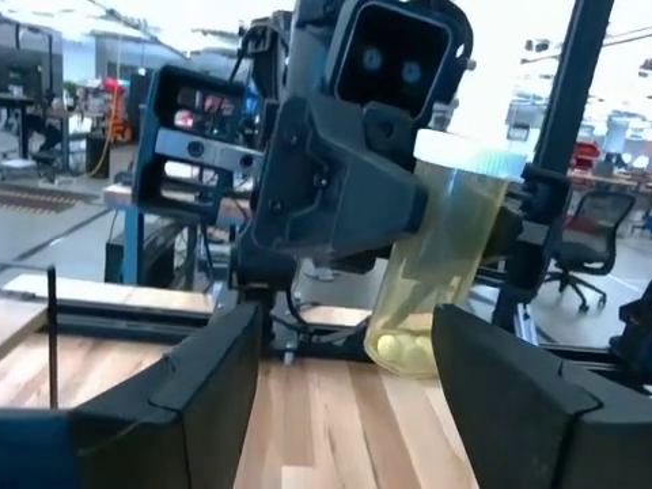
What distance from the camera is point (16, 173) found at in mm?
4647

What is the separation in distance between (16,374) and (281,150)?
1.607 ft

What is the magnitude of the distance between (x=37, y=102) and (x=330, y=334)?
524.4 centimetres

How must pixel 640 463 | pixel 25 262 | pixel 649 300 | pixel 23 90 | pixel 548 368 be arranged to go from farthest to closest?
1. pixel 23 90
2. pixel 25 262
3. pixel 649 300
4. pixel 548 368
5. pixel 640 463

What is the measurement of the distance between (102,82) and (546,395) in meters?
5.445

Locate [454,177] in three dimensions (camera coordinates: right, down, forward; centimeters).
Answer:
(4.1, -2.1, 14.1)

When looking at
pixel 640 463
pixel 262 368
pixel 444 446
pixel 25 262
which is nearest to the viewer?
pixel 640 463

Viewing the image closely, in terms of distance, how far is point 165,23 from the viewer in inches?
179.17

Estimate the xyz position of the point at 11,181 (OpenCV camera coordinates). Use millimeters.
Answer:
(-3296, -663, 4493)

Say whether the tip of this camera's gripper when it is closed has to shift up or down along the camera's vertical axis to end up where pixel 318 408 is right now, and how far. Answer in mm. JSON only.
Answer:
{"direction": "down", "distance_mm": 168}

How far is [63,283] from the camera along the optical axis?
2.336 feet

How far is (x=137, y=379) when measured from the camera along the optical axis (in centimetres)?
6.6

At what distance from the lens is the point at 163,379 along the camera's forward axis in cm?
6.6

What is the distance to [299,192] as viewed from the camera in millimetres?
176

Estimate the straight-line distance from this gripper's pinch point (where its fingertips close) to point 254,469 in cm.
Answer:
35.6

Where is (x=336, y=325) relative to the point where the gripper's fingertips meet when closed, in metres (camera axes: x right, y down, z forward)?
(0.007, 0.099, 0.539)

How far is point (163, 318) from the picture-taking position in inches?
24.66

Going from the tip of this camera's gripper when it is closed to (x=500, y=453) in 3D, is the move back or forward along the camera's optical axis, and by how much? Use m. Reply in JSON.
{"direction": "back", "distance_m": 0.033}

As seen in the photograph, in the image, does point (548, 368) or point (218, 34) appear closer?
point (548, 368)

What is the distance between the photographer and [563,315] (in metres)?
3.012

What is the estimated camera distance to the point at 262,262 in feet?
1.868

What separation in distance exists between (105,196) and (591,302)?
3.404 meters

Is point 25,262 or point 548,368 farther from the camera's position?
point 25,262

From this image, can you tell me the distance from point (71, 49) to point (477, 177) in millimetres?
5522

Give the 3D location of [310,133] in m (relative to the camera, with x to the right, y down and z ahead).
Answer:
(-0.006, -0.043, 0.172)

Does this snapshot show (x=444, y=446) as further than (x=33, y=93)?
No

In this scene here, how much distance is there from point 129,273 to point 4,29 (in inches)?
173.98
